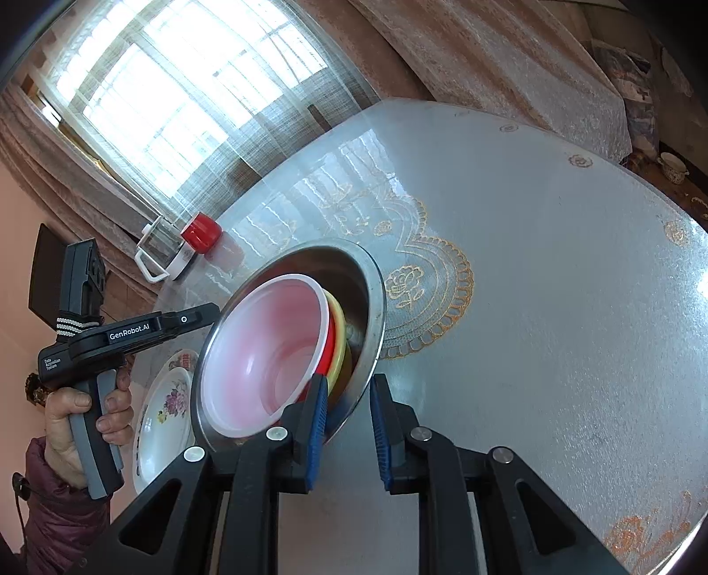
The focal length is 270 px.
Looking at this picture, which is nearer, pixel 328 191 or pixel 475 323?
pixel 475 323

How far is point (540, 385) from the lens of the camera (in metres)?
0.114

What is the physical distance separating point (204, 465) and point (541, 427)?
0.476 feet

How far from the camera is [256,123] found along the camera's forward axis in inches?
32.04

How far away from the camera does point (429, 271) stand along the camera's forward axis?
199 mm

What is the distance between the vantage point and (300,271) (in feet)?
0.693

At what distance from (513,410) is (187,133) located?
1.253m

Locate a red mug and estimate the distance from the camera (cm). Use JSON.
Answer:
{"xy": [202, 232], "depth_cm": 58.3}

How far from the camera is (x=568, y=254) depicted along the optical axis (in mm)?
136

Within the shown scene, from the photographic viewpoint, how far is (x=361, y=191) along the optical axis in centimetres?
33.3

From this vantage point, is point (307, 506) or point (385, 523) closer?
point (385, 523)

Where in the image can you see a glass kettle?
(162,254)

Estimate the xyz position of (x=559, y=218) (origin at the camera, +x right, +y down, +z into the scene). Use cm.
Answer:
(16.1, -6.9, 15.2)

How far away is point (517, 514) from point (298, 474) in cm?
6.0

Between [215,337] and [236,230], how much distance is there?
0.451 m

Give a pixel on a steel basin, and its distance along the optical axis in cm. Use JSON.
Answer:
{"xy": [374, 305], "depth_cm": 13.8}

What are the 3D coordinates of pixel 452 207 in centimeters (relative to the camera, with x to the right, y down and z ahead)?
(9.5, -9.3, 22.3)

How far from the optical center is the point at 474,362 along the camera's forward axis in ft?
0.472

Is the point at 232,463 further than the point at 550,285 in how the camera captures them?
No

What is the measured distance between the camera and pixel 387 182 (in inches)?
12.24
